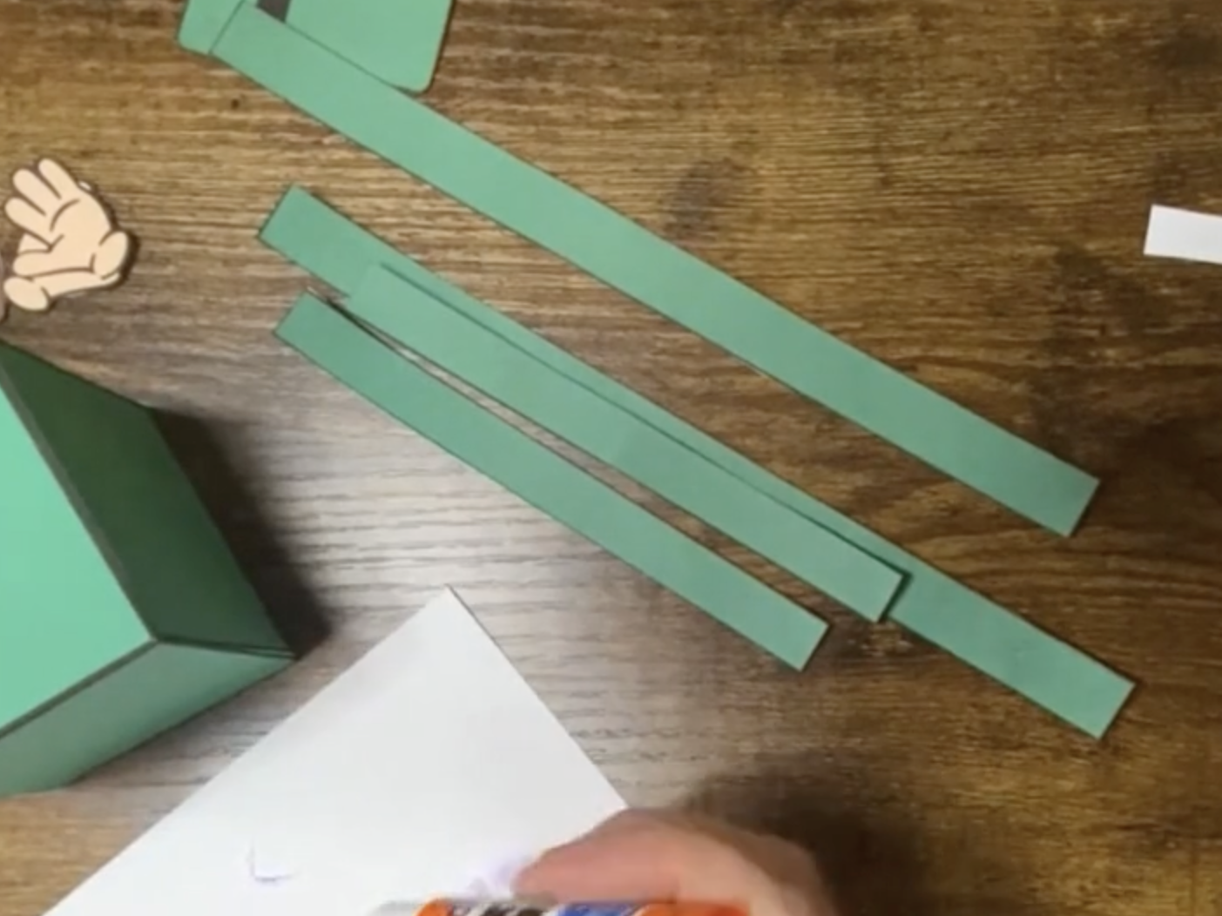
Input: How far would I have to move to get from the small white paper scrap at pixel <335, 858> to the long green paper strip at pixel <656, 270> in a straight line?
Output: 13.6 cm.
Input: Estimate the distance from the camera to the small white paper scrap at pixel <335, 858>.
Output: 58.3 cm.
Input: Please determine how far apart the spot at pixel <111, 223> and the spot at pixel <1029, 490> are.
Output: 19.4 cm.
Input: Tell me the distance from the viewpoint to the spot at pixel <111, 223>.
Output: 58.6 cm.
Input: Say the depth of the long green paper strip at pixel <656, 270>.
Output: 58.2 cm.
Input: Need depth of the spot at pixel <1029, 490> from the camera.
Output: 57.6 cm.
